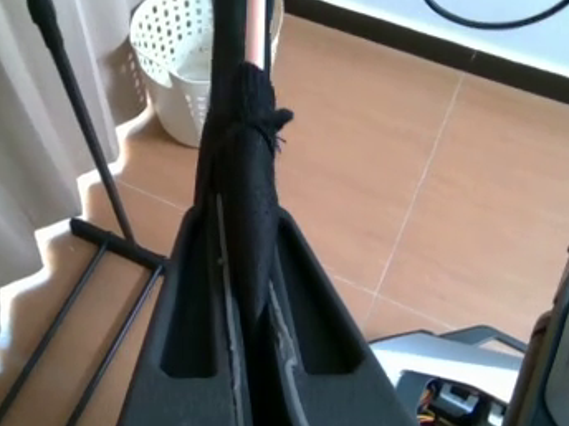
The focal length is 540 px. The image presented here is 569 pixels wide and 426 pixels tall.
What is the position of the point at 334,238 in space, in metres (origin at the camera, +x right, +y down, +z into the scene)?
(0.124, 0.067, 1.446)

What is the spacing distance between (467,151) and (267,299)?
159.8 cm

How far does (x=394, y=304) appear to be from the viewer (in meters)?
1.370

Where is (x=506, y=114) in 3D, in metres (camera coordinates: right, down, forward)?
(0.621, -0.278, 1.670)

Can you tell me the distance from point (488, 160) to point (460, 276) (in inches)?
14.41

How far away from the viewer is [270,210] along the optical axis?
0.104 meters

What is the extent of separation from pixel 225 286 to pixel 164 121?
1453 millimetres

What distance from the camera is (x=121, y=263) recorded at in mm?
1355

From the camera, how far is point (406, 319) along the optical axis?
1353 mm

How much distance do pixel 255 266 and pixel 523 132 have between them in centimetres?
169.6

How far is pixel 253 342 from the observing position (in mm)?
94

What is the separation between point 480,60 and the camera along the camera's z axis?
169.2cm

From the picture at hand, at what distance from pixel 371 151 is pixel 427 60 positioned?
0.392 metres

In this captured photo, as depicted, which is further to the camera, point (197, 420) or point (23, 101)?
point (23, 101)

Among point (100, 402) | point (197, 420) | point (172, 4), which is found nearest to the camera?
point (197, 420)

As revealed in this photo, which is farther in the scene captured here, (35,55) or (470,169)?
(470,169)

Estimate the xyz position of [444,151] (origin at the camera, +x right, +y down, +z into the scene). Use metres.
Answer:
(0.433, -0.171, 1.601)

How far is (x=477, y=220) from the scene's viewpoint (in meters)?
1.500

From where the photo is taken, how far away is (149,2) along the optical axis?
4.536 ft

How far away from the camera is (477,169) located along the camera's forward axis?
157.8 cm

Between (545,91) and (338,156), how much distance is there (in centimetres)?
62.7

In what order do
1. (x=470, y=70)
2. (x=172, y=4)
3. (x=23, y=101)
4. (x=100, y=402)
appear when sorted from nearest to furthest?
(x=23, y=101) < (x=100, y=402) < (x=172, y=4) < (x=470, y=70)

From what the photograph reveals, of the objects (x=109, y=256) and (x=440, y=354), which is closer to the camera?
(x=440, y=354)
